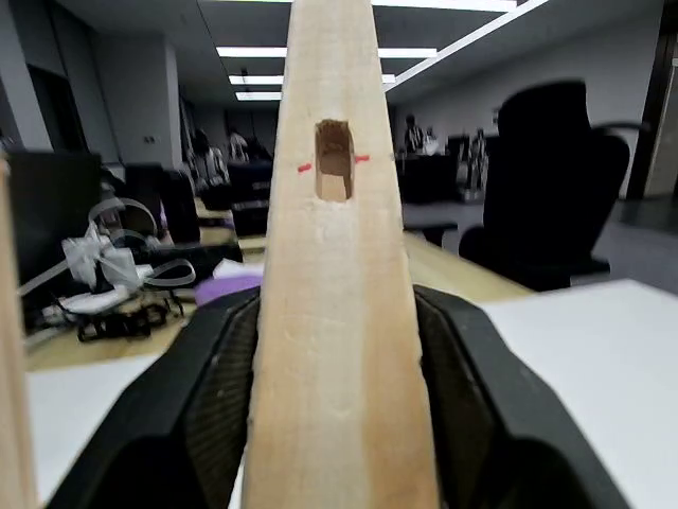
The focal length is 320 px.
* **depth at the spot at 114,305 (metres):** 0.528
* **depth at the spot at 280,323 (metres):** 0.075
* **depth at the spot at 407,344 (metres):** 0.073
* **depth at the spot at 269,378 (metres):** 0.069
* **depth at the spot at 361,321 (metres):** 0.075
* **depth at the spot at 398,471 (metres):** 0.063
